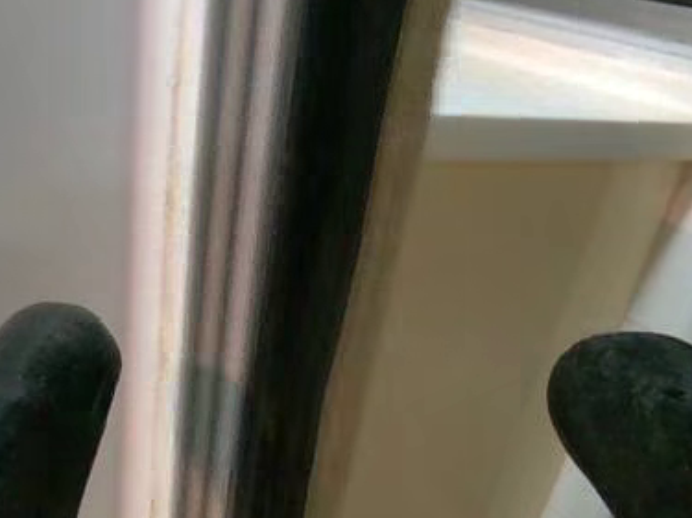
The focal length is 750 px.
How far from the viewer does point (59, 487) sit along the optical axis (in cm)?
7.6

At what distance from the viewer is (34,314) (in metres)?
0.091

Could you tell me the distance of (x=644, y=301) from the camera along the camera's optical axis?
0.798 meters

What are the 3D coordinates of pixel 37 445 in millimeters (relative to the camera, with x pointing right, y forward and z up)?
(-31, 70, -19)

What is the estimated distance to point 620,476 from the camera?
0.086 metres

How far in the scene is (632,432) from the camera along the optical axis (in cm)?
8.5

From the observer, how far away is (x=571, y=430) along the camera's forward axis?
0.314 ft

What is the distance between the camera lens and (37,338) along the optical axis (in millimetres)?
84

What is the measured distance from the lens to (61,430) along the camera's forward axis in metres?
0.077

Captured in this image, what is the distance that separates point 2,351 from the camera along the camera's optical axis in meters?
0.080
